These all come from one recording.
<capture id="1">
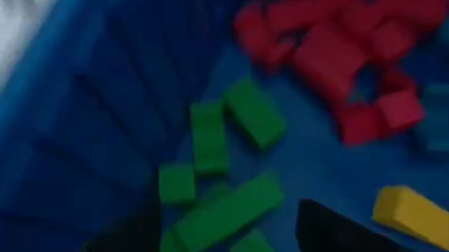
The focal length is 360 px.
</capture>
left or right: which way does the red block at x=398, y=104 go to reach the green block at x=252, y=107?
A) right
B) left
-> B)
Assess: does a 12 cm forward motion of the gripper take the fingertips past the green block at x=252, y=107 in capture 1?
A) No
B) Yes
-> A)
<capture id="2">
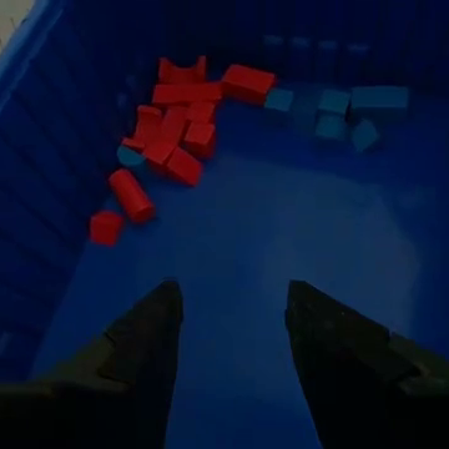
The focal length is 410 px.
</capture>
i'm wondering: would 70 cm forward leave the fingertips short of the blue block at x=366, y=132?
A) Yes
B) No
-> B)
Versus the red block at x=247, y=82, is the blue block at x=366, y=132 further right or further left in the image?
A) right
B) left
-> A)
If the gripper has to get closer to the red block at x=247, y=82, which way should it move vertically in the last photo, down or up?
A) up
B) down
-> A)
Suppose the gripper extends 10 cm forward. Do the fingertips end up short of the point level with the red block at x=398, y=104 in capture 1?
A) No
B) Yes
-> B)
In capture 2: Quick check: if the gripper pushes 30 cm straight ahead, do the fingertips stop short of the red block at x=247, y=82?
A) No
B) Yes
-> B)
